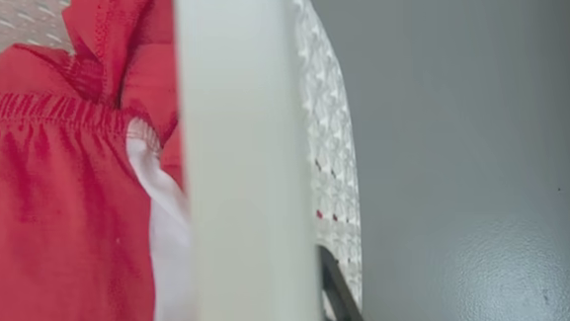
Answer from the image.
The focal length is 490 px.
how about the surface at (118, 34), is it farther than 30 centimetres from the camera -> No.
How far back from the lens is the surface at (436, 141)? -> 18.8 centimetres.
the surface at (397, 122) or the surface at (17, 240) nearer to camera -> The surface at (17, 240).
